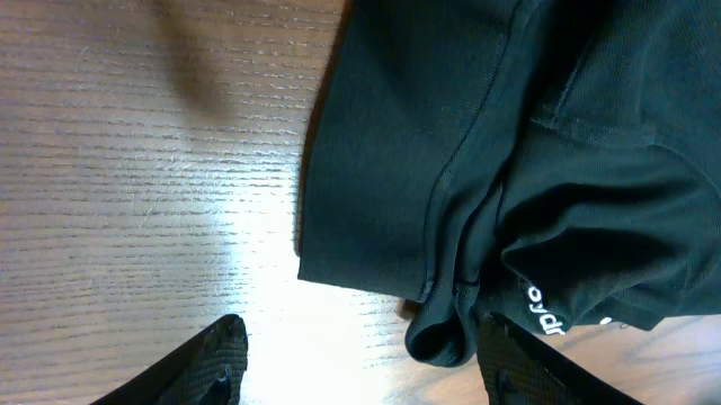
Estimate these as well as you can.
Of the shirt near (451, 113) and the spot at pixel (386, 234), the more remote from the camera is the spot at pixel (386, 234).
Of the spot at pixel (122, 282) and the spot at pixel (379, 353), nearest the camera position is the spot at pixel (122, 282).
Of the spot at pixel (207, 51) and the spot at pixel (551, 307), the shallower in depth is the spot at pixel (207, 51).
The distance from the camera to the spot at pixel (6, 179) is 12 cm.
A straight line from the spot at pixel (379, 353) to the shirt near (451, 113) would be 14 cm long.
